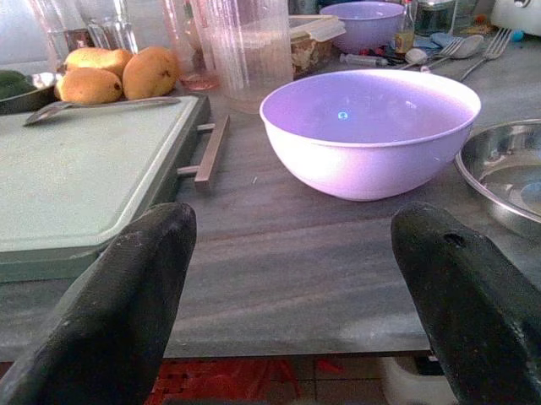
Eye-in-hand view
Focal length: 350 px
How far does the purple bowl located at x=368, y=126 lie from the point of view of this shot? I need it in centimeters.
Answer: That's 26.5 centimeters.
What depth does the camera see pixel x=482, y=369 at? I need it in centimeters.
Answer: Close to 6.2 centimeters.
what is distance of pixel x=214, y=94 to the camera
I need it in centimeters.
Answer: The depth is 46.4 centimeters.
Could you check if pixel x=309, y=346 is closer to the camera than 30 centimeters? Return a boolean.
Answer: True
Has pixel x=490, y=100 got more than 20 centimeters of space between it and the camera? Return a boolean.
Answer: True
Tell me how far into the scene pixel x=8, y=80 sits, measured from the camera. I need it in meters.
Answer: Its depth is about 0.488 meters.
